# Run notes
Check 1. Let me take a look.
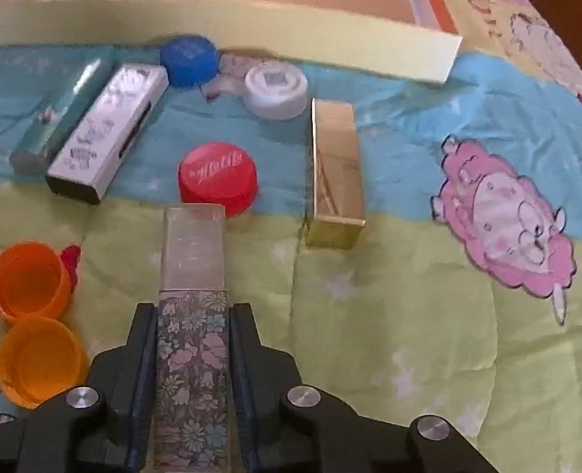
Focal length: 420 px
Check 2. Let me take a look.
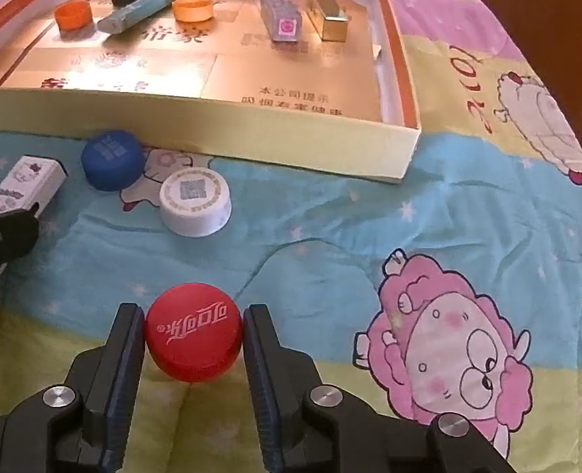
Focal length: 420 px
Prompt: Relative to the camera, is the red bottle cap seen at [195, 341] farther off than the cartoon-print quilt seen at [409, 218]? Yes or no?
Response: No

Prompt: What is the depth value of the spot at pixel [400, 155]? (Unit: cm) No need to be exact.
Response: Relative to the camera, the spot at pixel [400, 155] sits at a depth of 18 centimeters.

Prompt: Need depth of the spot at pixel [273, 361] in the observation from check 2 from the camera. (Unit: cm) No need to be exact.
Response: The camera sees the spot at pixel [273, 361] in the observation from check 2 at a depth of 10 centimeters.

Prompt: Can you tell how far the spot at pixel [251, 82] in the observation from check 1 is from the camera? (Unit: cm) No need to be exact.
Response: The spot at pixel [251, 82] in the observation from check 1 sits 18 centimeters from the camera.

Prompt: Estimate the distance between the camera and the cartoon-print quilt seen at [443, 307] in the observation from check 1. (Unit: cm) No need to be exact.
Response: The range from the camera to the cartoon-print quilt seen at [443, 307] in the observation from check 1 is 15 centimeters.

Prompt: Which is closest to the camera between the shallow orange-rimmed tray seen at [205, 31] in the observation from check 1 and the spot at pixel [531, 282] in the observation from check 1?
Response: Of the shallow orange-rimmed tray seen at [205, 31] in the observation from check 1 and the spot at pixel [531, 282] in the observation from check 1, the camera is closer to the spot at pixel [531, 282] in the observation from check 1.

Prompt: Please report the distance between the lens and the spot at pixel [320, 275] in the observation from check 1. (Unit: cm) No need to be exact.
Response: Judging by eye, the spot at pixel [320, 275] in the observation from check 1 is 15 centimeters from the camera.

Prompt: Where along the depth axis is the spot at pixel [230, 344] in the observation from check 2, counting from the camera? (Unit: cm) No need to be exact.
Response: The depth at the spot at pixel [230, 344] in the observation from check 2 is 12 centimeters.

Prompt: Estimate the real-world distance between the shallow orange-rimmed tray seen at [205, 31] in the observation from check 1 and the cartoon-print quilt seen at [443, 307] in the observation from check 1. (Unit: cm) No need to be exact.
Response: The distance of the shallow orange-rimmed tray seen at [205, 31] in the observation from check 1 from the cartoon-print quilt seen at [443, 307] in the observation from check 1 is about 17 centimeters.

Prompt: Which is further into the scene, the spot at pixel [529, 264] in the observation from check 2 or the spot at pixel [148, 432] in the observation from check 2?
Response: Seen from the camera, of the spot at pixel [529, 264] in the observation from check 2 and the spot at pixel [148, 432] in the observation from check 2 the further one is the spot at pixel [529, 264] in the observation from check 2.

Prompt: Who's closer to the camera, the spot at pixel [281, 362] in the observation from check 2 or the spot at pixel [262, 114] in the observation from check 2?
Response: Looking at the spot at pixel [281, 362] in the observation from check 2 and the spot at pixel [262, 114] in the observation from check 2, what sits nearer the lens is the spot at pixel [281, 362] in the observation from check 2.

